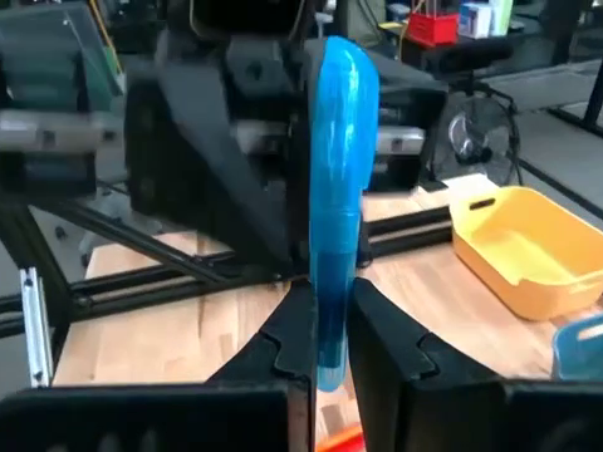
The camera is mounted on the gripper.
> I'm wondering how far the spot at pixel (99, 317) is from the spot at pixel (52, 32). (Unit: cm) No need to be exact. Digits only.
221
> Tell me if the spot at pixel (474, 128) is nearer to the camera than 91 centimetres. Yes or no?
No
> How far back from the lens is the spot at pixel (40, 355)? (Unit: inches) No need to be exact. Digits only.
20
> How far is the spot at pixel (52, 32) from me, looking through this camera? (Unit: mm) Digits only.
2149
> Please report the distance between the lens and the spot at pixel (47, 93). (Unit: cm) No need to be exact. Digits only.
14
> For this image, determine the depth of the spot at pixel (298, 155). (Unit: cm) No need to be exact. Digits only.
17
